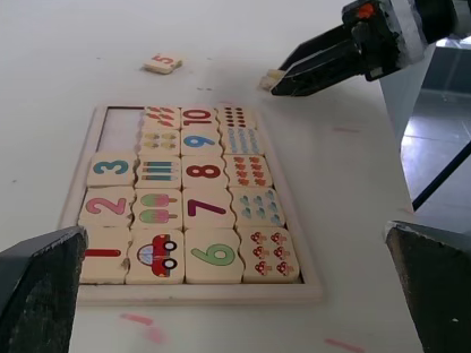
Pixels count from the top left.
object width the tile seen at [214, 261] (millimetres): 27
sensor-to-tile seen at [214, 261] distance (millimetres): 220
